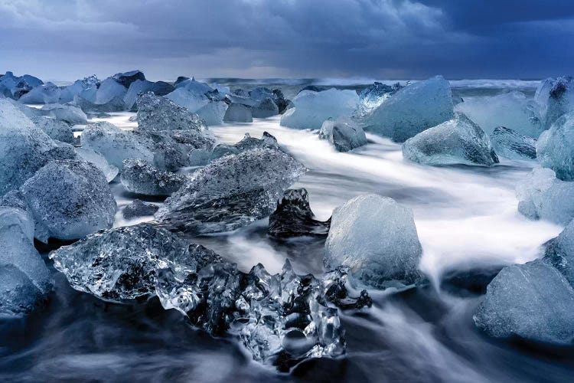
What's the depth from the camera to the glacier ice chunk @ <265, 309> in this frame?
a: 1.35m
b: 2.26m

b: 2.26m

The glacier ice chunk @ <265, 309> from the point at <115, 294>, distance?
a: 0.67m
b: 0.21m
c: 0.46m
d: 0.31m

a: 0.67m

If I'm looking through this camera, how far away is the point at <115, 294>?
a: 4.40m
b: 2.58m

b: 2.58m

